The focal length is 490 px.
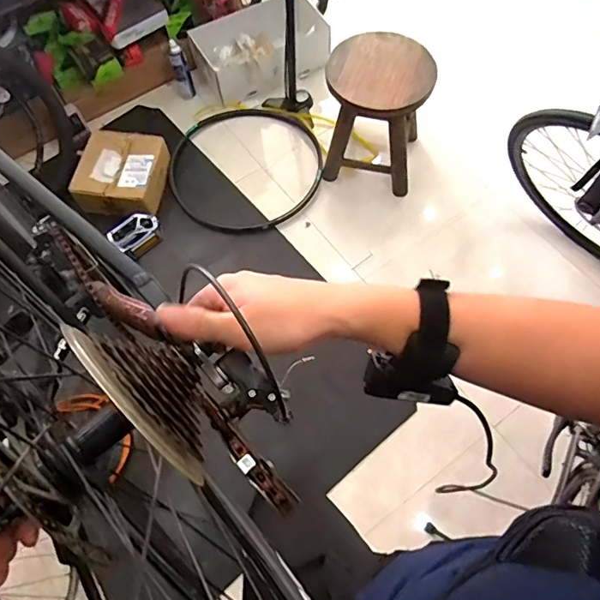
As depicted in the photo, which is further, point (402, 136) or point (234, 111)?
point (234, 111)

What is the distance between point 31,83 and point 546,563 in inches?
80.43

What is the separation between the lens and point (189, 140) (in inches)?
77.82

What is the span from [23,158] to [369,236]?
53.45 inches

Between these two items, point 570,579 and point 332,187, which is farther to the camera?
point 332,187

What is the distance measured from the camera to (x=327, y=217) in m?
1.808

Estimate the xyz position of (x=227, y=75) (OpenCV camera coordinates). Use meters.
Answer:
(-0.293, -0.908, 1.969)

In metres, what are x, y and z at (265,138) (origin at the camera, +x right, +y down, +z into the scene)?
(-0.172, -0.801, 2.409)

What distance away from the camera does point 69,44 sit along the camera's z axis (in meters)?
1.932

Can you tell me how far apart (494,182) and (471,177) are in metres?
0.082

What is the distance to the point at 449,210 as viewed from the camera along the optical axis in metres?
1.808

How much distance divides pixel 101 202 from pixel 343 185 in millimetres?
875

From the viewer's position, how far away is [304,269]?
1703 mm

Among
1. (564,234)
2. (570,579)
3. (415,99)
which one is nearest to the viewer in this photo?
(570,579)

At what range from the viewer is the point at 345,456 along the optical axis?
1.402m

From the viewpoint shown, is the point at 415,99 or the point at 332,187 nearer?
the point at 415,99

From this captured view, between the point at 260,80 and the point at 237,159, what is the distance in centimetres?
38.9

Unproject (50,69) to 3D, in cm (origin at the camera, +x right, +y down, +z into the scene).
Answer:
(-99.6, -91.8, 195.0)

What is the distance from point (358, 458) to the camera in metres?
1.404

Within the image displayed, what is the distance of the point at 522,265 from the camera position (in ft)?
5.846

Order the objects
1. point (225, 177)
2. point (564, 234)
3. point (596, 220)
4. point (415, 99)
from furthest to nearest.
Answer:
point (225, 177) → point (564, 234) → point (415, 99) → point (596, 220)

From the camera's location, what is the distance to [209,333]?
0.340m

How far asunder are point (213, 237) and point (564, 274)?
1274 mm
